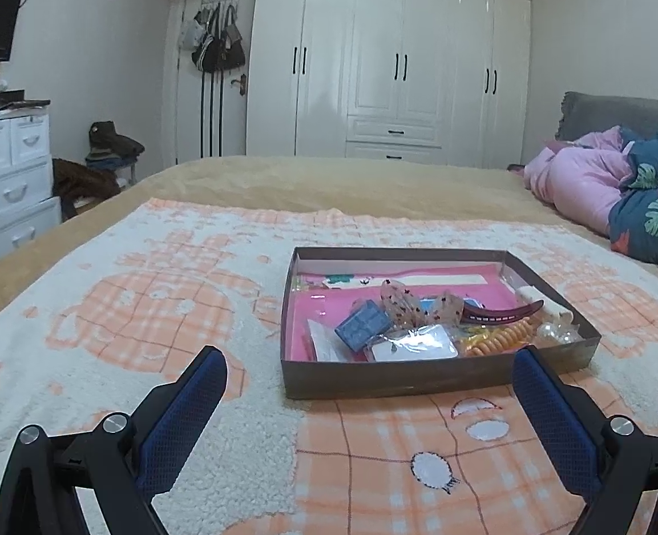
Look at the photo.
- Let me check the distance from the tray at 425,382 to the cluttered hair accessories at 493,336. In centimeters, please.
- approx. 8.4 cm
- How far is pixel 351,188 away from pixel 193,192? In centimeters, please.
- approx. 45.1 cm
- Tell me which of the cluttered hair accessories at 493,336 and pixel 329,37 is more distant from the lens.
- pixel 329,37
- closest to cam between pixel 432,209 and the tray at 425,382?
- the tray at 425,382
- distance camera pixel 491,31
In centimeters, please.
- approx. 224.9 cm
- How far does pixel 351,188 lie from the point of view of this shot? In centimeters, please.
- approx. 101.0 cm
- So how much further back is pixel 464,21 than pixel 193,192, then? In centimeters, please.
- approx. 135.4 cm
